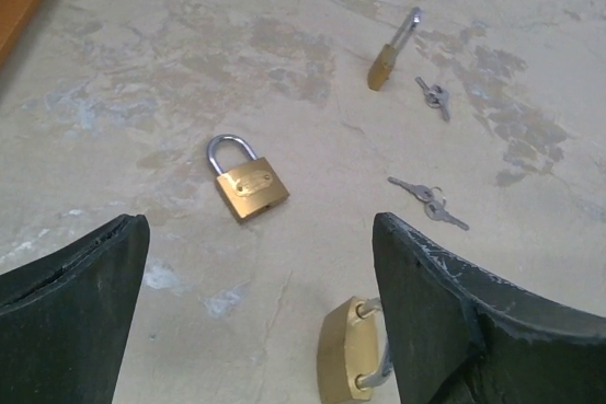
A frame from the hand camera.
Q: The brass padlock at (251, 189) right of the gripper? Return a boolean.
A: False
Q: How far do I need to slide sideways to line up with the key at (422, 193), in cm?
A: 10.8 right
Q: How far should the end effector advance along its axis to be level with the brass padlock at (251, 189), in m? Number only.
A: 0.095
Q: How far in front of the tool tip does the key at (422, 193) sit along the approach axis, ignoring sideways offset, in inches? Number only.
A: 4.8
